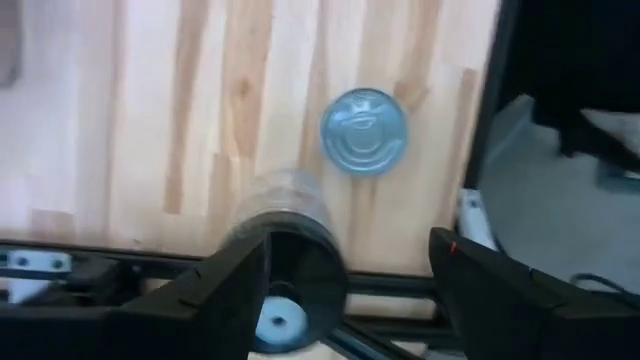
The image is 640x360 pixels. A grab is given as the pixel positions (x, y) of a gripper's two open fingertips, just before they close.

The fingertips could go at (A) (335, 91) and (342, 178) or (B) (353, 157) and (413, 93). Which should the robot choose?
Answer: A

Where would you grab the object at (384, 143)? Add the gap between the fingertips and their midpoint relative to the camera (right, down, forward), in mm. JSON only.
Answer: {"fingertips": [[344, 177], [346, 89]], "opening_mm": 90, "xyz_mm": [23, -50, 333]}

